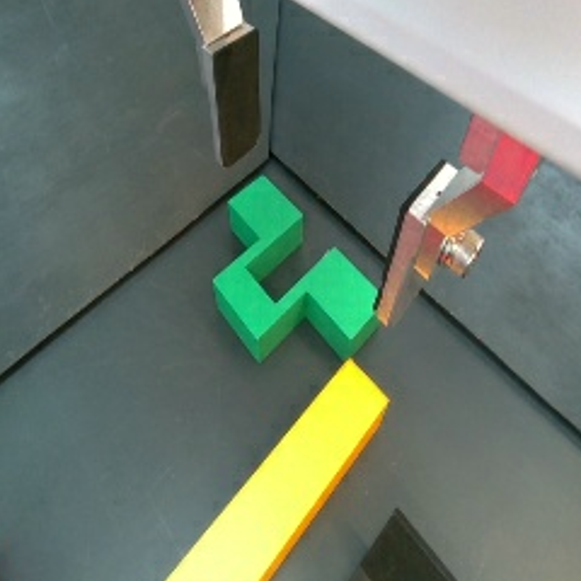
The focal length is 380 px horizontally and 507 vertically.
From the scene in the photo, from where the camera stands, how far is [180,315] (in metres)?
0.34

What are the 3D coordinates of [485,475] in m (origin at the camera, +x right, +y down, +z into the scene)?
(0.146, 0.104, 0.285)

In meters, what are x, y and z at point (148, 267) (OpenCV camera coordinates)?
(-0.139, -0.017, 0.370)

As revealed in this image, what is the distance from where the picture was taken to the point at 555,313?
0.28m

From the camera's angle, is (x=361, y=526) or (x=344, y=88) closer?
(x=361, y=526)

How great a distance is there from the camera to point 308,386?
0.32 metres

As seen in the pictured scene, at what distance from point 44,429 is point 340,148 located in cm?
31.5

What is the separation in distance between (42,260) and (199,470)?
188mm

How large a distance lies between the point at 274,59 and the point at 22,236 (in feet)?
0.88

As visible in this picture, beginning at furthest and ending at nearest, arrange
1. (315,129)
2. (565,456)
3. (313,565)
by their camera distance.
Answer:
(315,129) > (565,456) > (313,565)

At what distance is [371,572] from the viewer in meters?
0.24

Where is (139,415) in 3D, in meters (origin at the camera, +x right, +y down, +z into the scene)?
(-0.121, 0.075, 0.300)

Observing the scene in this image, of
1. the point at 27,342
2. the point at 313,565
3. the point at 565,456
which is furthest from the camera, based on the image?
the point at 27,342

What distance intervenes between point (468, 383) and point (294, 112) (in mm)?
259

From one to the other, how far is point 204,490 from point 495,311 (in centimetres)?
25.6

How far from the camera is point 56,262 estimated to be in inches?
12.58

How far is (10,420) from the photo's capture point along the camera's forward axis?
0.970ft

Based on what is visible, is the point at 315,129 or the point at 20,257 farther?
the point at 315,129

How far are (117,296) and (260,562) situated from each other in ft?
0.75

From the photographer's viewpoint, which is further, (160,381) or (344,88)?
(344,88)

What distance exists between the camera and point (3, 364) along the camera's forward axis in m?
0.31

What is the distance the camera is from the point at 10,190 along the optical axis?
11.44 inches

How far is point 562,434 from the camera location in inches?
11.83
